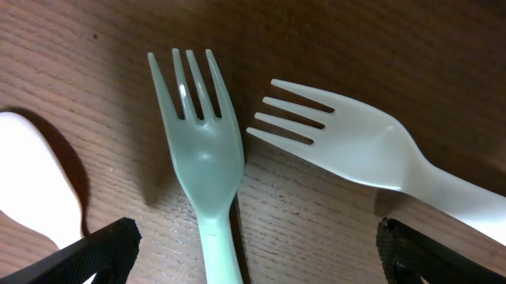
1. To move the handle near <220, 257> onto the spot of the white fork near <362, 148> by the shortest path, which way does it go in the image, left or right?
right
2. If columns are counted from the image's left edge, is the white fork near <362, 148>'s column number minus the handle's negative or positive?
positive
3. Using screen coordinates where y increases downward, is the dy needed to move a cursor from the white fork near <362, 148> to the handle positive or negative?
positive
